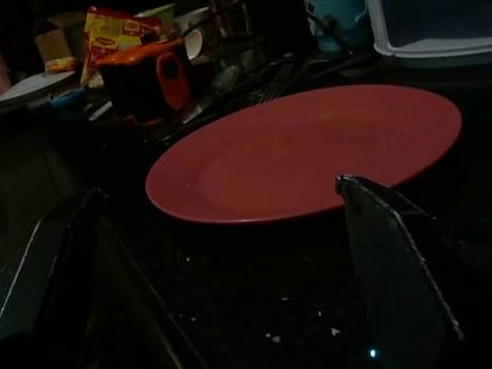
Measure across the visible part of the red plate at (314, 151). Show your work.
Real span ≈ 21.4 cm
Edges: (149, 194), (459, 114)
Span in the image = √((459 - 149)² + (194 - 114)²) = 320 px
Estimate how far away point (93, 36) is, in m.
1.080
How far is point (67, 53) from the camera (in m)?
1.428
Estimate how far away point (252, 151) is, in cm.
40.4
